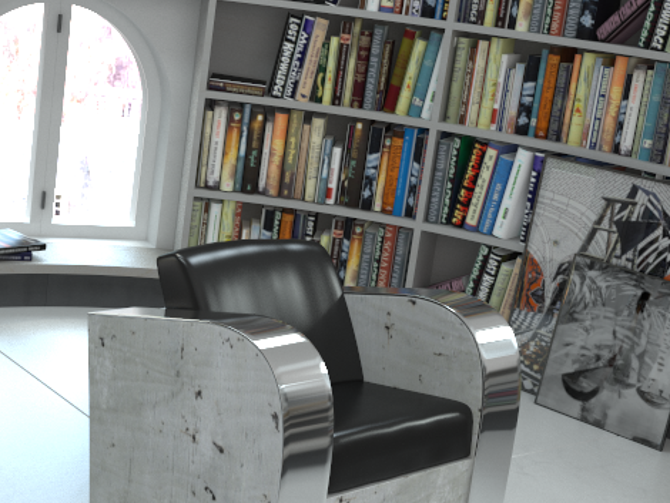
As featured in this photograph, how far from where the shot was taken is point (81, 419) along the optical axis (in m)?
3.82

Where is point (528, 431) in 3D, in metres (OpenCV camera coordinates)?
(0.64, 0.60, 4.32)

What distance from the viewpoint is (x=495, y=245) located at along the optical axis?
15.8 feet

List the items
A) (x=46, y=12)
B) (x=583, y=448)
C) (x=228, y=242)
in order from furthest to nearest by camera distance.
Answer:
(x=46, y=12) > (x=583, y=448) > (x=228, y=242)

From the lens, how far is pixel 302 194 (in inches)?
197

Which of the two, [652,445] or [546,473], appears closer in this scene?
[546,473]

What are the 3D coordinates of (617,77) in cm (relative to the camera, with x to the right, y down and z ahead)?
(99, -61, 455)

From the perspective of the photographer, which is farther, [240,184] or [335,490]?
[240,184]

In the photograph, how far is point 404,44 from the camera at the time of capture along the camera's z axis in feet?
15.9

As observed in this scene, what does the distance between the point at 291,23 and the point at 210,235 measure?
900 millimetres

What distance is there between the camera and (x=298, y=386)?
2656mm

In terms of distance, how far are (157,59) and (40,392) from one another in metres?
1.76

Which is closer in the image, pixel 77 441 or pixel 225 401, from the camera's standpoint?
pixel 225 401

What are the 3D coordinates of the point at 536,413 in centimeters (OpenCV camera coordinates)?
(70, 57, 451)

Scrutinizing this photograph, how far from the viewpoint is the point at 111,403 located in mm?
3043

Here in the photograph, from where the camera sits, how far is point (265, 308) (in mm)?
3205

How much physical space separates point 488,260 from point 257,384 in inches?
92.5

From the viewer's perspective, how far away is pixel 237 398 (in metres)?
2.71

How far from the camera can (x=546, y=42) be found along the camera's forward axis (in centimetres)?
462

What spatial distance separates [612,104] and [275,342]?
7.52ft

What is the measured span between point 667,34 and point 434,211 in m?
1.08

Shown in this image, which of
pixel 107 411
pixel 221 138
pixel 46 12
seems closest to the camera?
pixel 107 411

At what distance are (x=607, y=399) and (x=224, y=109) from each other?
1.79m
